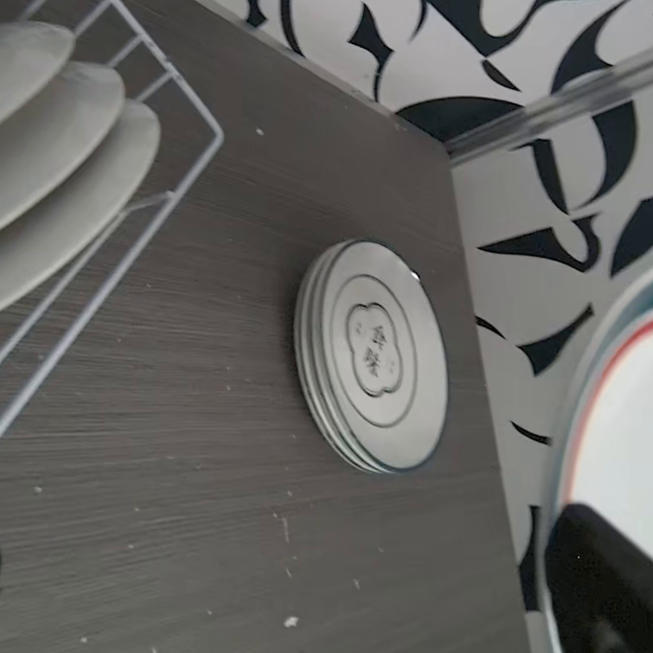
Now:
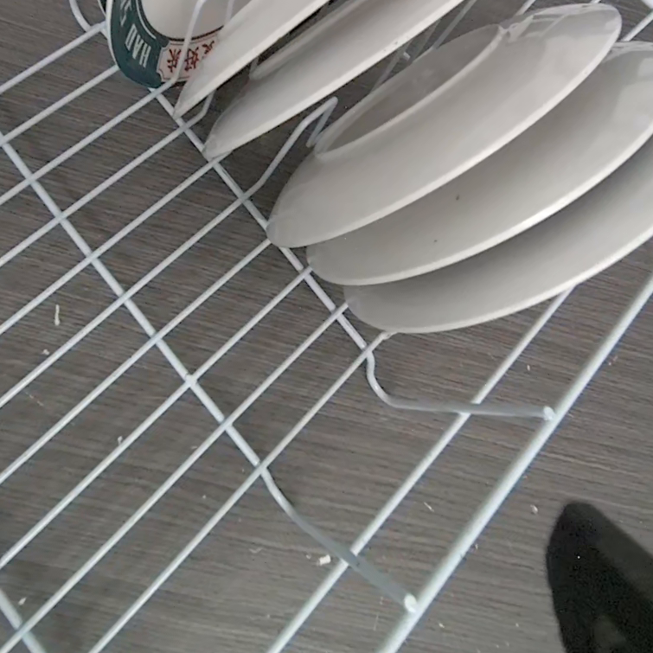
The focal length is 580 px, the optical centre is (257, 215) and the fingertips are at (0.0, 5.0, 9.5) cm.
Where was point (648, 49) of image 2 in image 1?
[100, 75]
